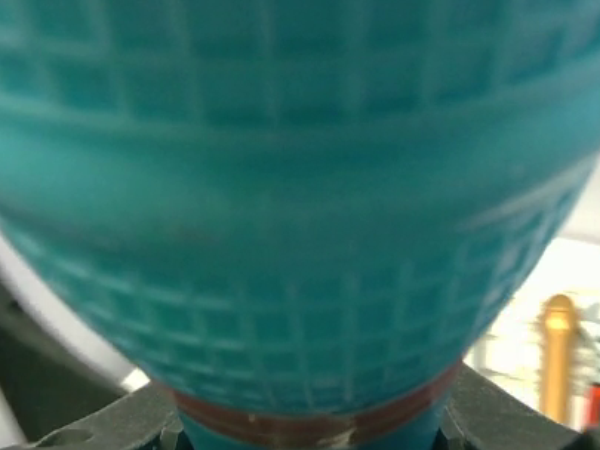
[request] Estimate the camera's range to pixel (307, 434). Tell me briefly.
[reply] Roughly 6.9 cm from the viewpoint.
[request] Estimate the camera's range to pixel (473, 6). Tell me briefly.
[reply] Roughly 4.0 cm from the viewpoint.
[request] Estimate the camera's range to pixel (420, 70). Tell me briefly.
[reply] Roughly 4.2 cm from the viewpoint.
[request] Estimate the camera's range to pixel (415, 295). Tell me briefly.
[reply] Roughly 5.4 cm from the viewpoint.
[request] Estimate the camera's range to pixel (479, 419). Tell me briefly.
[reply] Roughly 7.5 cm from the viewpoint.
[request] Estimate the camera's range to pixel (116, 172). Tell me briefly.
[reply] Roughly 4.6 cm from the viewpoint.
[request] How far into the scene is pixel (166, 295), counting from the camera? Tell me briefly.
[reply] Close to 5.4 cm.
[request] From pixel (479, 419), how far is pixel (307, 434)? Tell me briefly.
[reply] My estimate is 2.4 cm.
